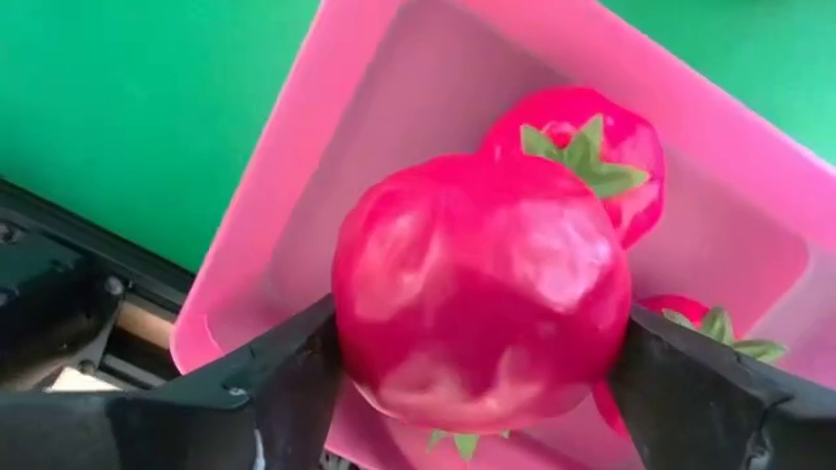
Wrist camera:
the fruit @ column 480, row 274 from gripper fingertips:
3.6 centimetres
